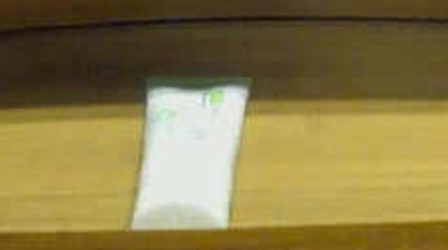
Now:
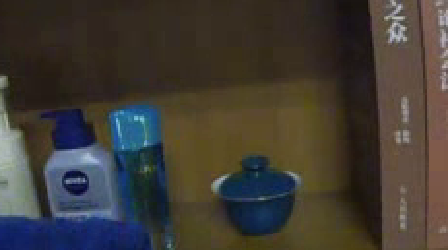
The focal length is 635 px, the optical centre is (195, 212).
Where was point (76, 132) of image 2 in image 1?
out of view
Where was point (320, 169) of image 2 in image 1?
out of view
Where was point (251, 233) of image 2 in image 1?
out of view
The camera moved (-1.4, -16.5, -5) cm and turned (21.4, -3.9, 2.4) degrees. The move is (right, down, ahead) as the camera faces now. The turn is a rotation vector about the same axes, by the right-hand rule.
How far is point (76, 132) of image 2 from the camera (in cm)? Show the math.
Match in image 1: out of view, so can't triangulate
Estimated depth ≈ 52.5 cm
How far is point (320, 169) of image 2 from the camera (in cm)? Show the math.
Match in image 1: out of view, so can't triangulate
Estimated depth ≈ 63.6 cm
